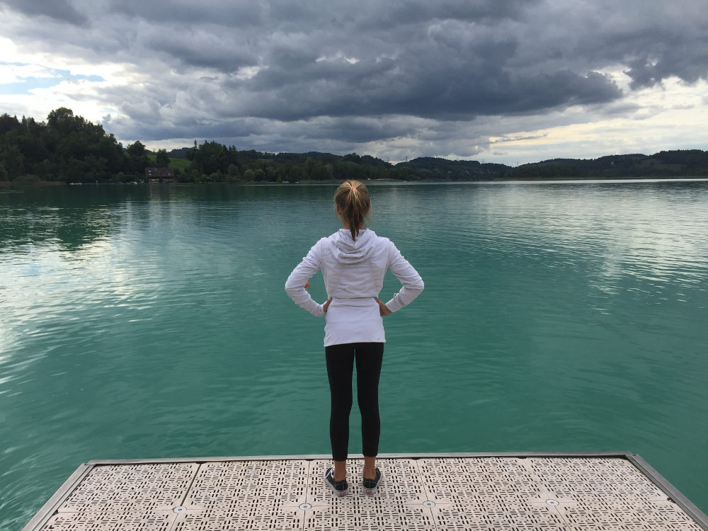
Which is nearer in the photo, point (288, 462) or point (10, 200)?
point (288, 462)

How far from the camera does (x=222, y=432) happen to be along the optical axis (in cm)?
691

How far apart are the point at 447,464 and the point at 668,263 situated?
67.1ft

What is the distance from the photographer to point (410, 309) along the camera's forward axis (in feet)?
43.4

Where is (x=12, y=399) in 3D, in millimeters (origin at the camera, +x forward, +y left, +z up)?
(7863, 6079, -2387)

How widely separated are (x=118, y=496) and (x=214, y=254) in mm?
19512

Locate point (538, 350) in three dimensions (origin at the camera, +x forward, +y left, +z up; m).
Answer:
(10.15, -4.24, -1.94)

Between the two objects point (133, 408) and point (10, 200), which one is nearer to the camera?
point (133, 408)

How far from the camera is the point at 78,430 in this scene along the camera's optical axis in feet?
22.9

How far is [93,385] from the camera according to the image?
8.48m

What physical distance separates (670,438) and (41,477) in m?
9.03

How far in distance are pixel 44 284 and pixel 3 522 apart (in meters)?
13.4

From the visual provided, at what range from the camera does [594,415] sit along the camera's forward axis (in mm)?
7395

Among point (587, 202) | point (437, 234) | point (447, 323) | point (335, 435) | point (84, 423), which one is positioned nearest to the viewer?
point (335, 435)

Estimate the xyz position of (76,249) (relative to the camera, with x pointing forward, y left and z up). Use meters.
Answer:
(23.97, 15.07, 0.86)

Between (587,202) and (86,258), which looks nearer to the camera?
(86,258)

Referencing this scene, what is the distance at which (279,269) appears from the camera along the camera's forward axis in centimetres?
1936

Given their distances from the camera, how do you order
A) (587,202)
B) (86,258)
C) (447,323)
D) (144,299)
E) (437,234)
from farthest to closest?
(587,202) → (437,234) → (86,258) → (144,299) → (447,323)

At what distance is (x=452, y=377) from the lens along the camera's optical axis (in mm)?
8820

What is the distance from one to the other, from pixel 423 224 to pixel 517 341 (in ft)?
94.9

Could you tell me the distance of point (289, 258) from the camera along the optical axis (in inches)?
872

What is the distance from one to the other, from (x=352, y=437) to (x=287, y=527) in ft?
10.2

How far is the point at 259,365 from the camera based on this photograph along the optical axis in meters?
9.45
